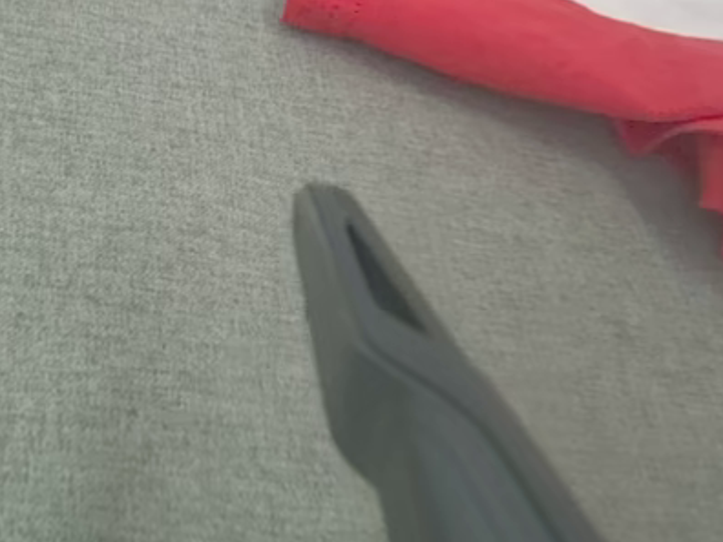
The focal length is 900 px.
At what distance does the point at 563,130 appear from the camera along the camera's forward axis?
0.268 m

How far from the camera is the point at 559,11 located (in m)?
0.251

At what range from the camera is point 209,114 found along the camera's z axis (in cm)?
21.3

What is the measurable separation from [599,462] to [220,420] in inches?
3.22

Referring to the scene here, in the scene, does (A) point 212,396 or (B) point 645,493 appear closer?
(A) point 212,396

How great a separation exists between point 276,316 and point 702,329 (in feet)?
0.359

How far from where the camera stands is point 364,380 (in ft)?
0.283

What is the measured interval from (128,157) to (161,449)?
6.8cm

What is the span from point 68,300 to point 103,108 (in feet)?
0.179

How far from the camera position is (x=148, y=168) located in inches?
7.70

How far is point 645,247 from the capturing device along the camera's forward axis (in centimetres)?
25.1

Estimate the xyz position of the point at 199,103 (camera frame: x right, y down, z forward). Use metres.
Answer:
(-0.039, -0.041, 0.214)

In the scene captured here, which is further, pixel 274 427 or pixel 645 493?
pixel 645 493

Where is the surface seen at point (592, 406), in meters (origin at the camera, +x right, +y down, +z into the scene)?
(0.047, 0.028, 0.213)

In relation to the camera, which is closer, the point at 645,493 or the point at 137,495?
the point at 137,495

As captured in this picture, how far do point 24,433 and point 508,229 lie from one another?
13.0cm

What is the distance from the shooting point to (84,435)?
0.157 metres

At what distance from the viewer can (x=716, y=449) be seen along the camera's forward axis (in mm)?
222

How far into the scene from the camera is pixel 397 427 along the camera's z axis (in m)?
0.083

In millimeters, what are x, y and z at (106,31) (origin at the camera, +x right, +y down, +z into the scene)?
(-63, -61, 216)
